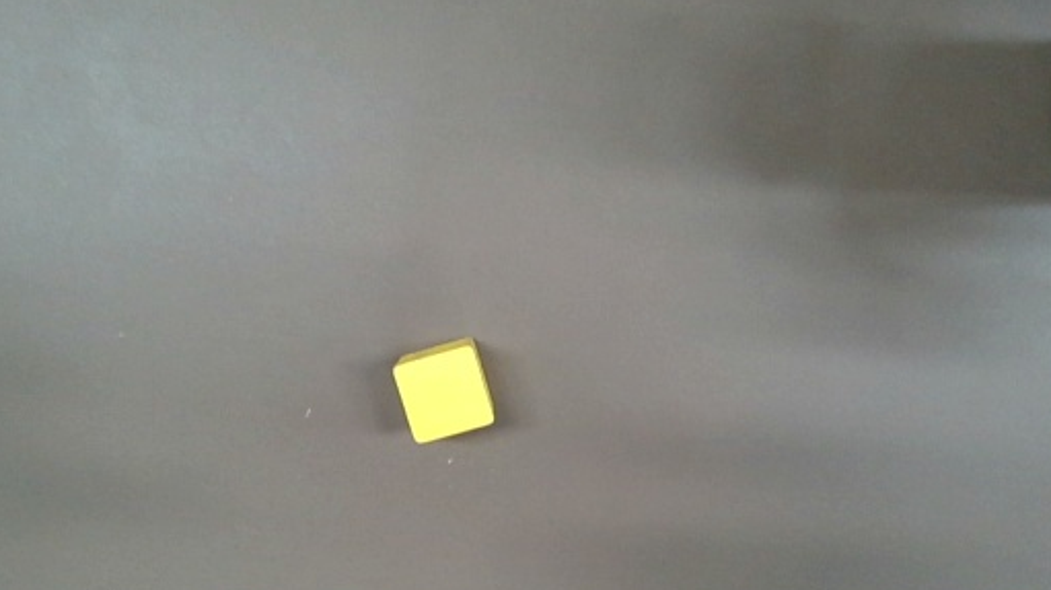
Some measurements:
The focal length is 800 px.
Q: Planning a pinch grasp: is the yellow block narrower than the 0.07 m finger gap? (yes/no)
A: yes
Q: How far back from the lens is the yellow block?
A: 0.474 m
